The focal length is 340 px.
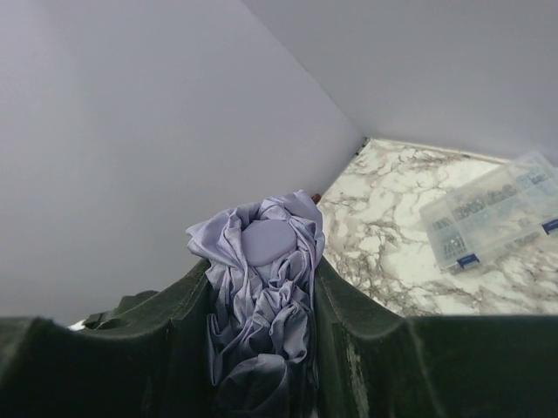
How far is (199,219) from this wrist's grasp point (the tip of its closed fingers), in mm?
795

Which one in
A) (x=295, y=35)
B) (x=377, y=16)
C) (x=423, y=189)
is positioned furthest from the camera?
(x=295, y=35)

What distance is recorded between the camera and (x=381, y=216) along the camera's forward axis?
74.9cm

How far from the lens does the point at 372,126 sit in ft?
3.011

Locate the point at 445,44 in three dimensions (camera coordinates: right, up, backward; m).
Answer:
(0.238, 0.242, -0.493)

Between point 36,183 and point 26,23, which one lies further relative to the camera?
point 36,183

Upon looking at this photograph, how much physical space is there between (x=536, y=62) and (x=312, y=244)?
1.527 feet

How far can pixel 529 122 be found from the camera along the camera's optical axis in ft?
1.647

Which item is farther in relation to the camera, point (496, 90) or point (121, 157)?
point (121, 157)

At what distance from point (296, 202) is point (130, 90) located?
0.776 m

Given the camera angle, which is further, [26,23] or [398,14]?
[26,23]

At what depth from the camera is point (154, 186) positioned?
848 millimetres

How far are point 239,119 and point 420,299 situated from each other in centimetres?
59.6

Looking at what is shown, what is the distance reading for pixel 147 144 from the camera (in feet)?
2.669

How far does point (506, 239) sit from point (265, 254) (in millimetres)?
522

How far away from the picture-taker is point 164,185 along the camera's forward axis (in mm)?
855

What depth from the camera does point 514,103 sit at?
0.492m

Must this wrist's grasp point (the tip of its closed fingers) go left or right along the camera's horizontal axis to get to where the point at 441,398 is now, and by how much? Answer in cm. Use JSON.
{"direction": "right", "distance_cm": 2.0}

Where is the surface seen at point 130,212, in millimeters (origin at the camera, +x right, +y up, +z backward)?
(-374, -3, -844)

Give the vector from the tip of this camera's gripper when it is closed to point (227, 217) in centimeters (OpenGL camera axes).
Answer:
(-1.2, 1.7, 3.2)

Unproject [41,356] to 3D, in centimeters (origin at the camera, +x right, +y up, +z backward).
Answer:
(-2.6, -1.6, -3.7)

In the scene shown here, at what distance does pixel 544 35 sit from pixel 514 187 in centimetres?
23.0

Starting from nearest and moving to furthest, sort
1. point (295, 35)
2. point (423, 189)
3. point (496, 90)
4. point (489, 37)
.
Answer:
point (489, 37), point (496, 90), point (423, 189), point (295, 35)

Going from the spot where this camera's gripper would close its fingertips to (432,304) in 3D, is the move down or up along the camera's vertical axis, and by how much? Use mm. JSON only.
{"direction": "down", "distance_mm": 131}

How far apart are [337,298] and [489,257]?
52.9 cm

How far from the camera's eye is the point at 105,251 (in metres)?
0.849

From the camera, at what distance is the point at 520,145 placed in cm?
56.2
